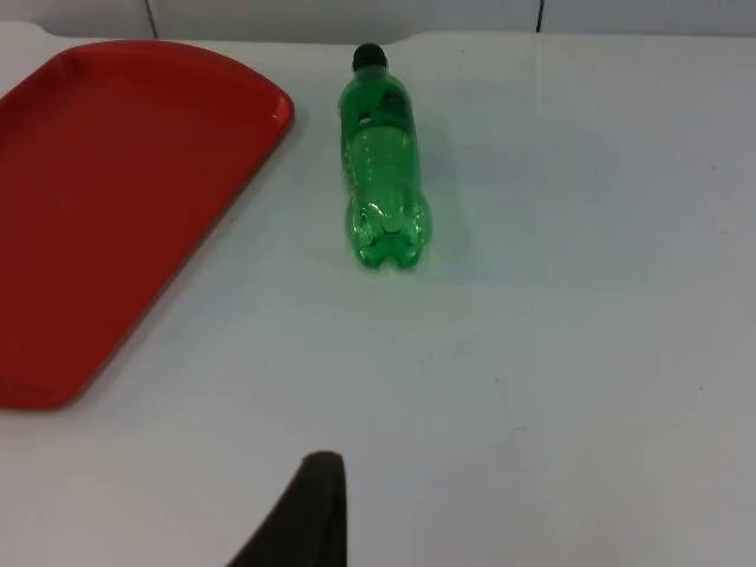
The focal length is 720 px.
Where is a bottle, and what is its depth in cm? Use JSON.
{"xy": [390, 225], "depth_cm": 47.8}
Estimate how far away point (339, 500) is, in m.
0.096
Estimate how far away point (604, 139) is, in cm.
59.7
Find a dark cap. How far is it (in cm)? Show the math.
Location: (369, 53)
Endpoints: (353, 58), (384, 53)
Span in the image = √((384 - 353)² + (58 - 53)²) = 31 px
Physical span ≈ 2.8 cm
Depth = focal length · physical span / span in the image = 720 · 2.8 / 31 = 65.0 cm
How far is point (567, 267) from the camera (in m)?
0.508
